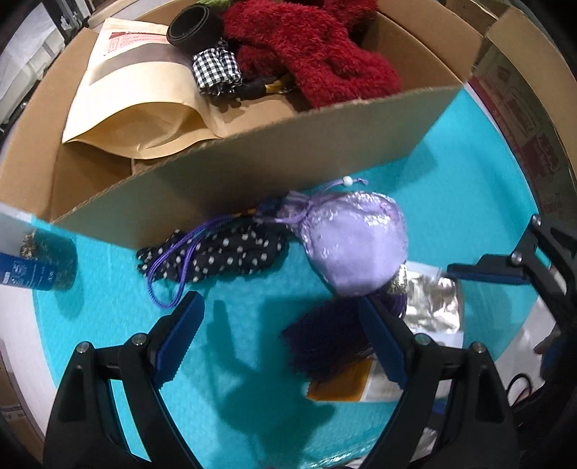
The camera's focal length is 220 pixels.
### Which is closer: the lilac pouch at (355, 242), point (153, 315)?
the lilac pouch at (355, 242)

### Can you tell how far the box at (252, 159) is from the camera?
around 3.4 inches

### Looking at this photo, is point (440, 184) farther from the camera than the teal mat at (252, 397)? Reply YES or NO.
YES

